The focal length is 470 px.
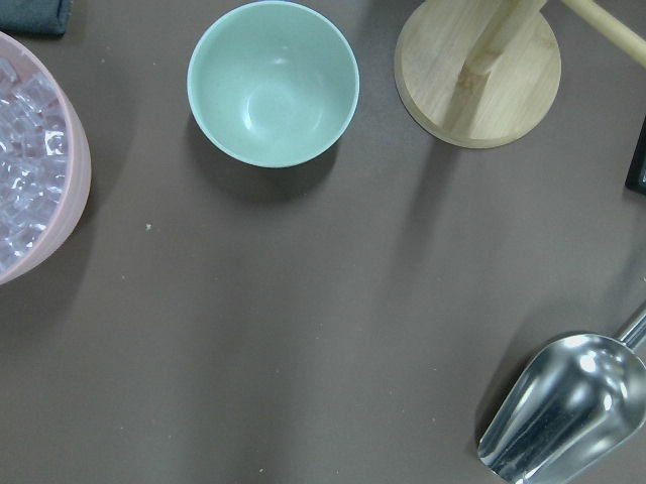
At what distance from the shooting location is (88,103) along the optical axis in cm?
41.7

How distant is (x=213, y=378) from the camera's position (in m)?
0.399

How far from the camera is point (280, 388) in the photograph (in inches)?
15.72

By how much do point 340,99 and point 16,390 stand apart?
14.46 inches

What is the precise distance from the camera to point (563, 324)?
0.408 meters

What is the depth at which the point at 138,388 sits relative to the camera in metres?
0.397

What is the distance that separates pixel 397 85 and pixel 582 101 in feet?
0.560

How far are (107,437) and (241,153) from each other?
0.264 m

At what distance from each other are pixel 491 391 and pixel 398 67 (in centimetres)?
29.7

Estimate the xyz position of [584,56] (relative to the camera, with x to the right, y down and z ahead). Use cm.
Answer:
(24.0, -17.0, 42.9)

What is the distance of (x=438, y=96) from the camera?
16.25 inches

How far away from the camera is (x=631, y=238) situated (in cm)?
41.5

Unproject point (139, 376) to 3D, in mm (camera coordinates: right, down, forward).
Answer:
(-157, 116, 398)

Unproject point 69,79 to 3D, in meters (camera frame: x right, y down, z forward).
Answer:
(-0.229, -0.146, 0.419)

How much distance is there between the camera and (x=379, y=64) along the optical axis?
425 millimetres

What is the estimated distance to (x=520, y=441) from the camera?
38.5cm

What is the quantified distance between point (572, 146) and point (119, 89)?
41.2 centimetres

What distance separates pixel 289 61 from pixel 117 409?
33.3 cm
